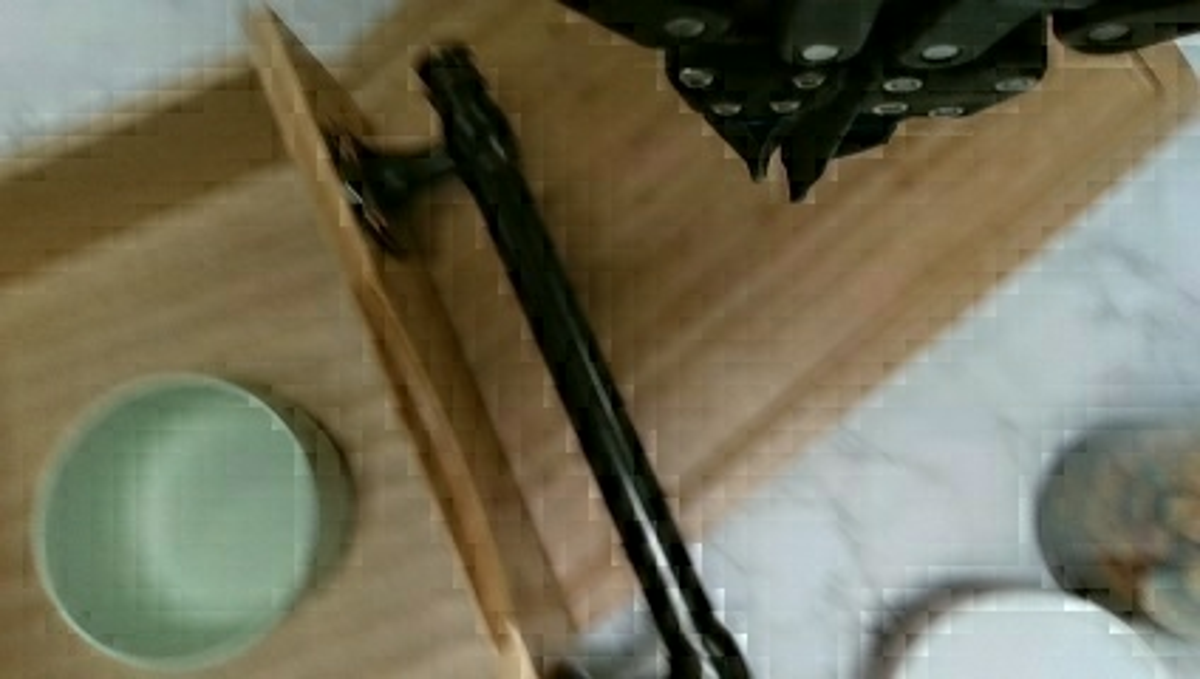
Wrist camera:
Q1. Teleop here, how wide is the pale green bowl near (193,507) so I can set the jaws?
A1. 112 millimeters

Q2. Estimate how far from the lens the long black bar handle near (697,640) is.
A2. 309 millimeters

